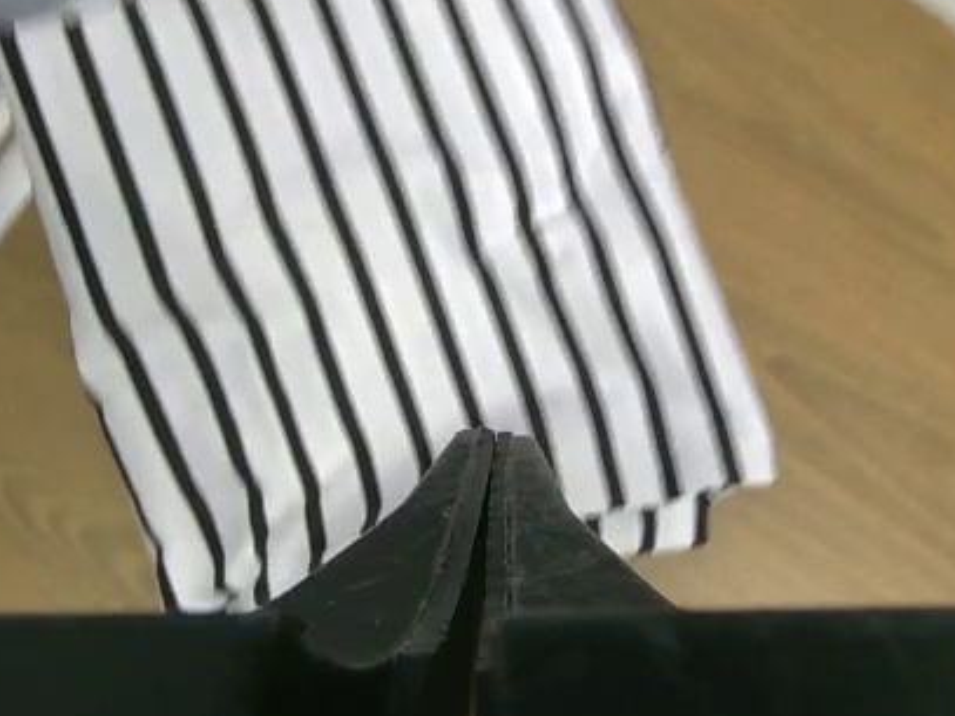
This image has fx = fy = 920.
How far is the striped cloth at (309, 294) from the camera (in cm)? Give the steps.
Actual size ≈ 19.3 cm
Edges: (78, 356), (679, 196)
Apparent size = √((679 − 78)² + (356 − 196)²) = 622 px
Depth = focal length × actual size / apparent size = 920 × 19.3 / 622 = 28.5 cm
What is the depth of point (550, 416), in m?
0.286
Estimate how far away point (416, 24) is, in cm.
28.5
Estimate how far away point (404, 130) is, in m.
0.284
